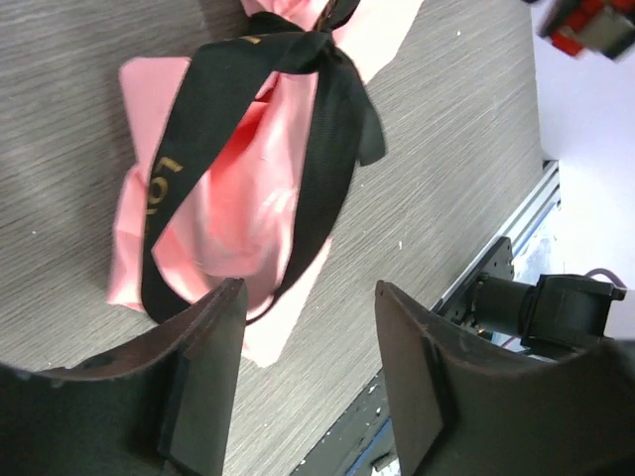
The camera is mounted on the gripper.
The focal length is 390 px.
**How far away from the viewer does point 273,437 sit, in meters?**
I'd say 0.289 m.

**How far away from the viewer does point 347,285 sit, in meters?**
I'd say 0.323 m.

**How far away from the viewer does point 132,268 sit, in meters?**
I'd say 0.190 m.

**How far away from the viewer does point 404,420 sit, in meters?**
I'd say 0.103 m.

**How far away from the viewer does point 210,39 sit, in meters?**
I'd say 0.220 m.

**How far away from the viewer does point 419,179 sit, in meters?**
I'd say 0.373 m.

